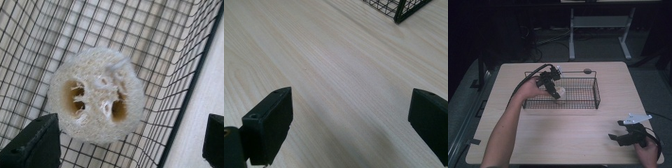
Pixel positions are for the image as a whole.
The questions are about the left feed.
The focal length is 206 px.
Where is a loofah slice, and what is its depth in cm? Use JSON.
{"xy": [97, 97], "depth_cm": 12.7}
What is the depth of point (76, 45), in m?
0.21
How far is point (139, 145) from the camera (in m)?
0.21
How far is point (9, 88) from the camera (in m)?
0.21
